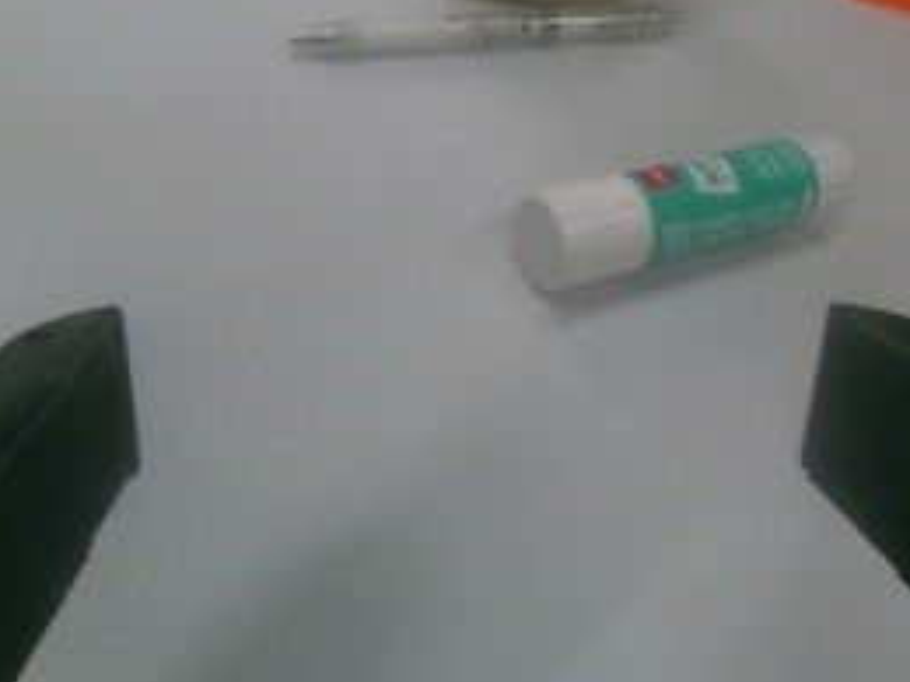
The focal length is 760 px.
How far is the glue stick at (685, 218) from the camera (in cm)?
19.2
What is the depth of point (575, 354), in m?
0.185
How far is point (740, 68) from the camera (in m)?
0.281
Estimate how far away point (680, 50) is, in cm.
28.4
